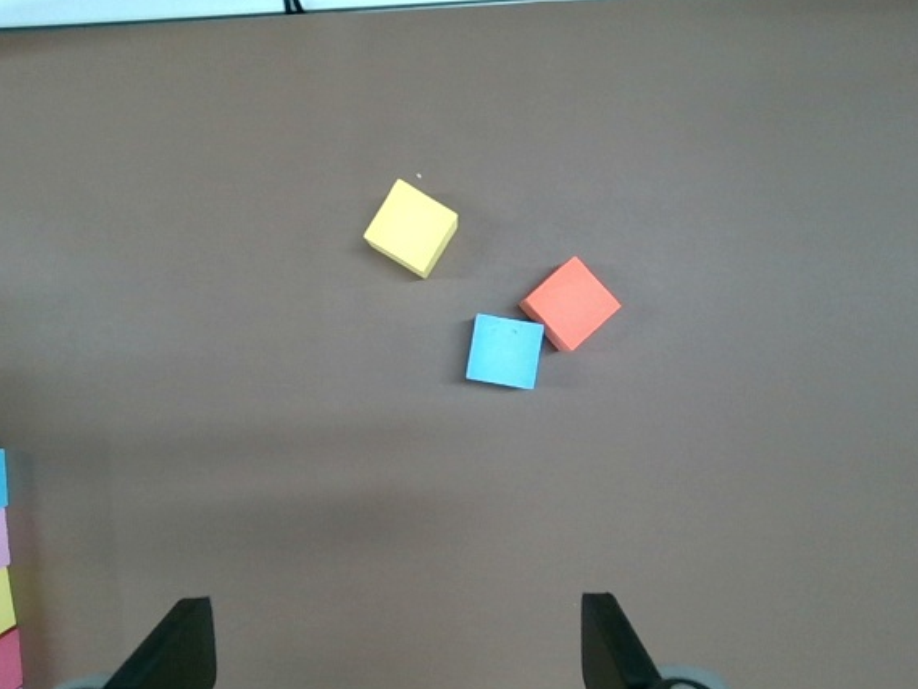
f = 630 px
### What about the yellow cube seen at (412, 229), within 860 mm of the jaw tips?
a: Yes
b: No
a: Yes

### How much further along its pointing direction must the tool tip go to reach the level of the orange cube seen at (573, 304)?
a: 233 mm
b: 397 mm
b: 397 mm

### Give me the side offset to the light blue block seen at (505, 344), measured from the fingertips.
a: left by 73 mm
b: right by 73 mm
b: right by 73 mm

### Compared with the jaws, is the orange cube seen at (573, 304) on the left or the right?
a: right
b: left
a: right

### What's the camera depth reading for the light blue block seen at (505, 344)?
a: 167 mm
b: 555 mm
c: 249 mm
d: 372 mm
b: 555 mm

### Along the hand's up/down axis, how far is the orange cube seen at (573, 304) from the gripper's pointing line?
a: down by 80 mm
b: up by 80 mm
b: up by 80 mm

